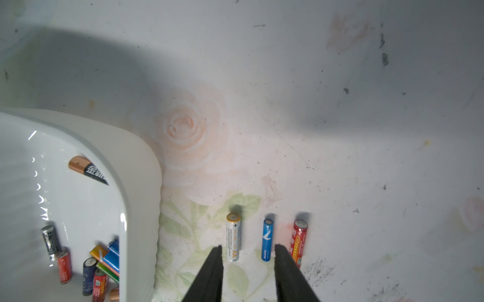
Which vertical adjustment, up or down in the camera picture, aims the jaws straight at the red battery at column 63, row 256? Answer: down
What is the projected distance from the fingertips to the blue battery at column 268, row 222 along the approach direction? [centimeters] Roughly is fine. Say it as you would aloud. Answer: six centimetres
How far forward along the approach axis does the red battery at column 63, row 256 sit relative to the gripper's fingertips? [centimeters] Roughly is fine. Say it as you would aloud. Answer: seven centimetres
What's the approach-axis offset to the white battery at column 232, row 217 from the fingertips? [centimeters] Roughly is fine. Say it as you would aloud. Answer: seven centimetres
How far to the left or right of where the gripper is pointing is the red battery at column 63, row 256? [centimeters] Roughly is fine. Say it as you would aloud. Answer: twenty-two centimetres to the left
distance left right from fingers to the white battery at column 232, row 217? [centimeters] Roughly is fine. Say it as you would aloud. Answer: one centimetre to the left
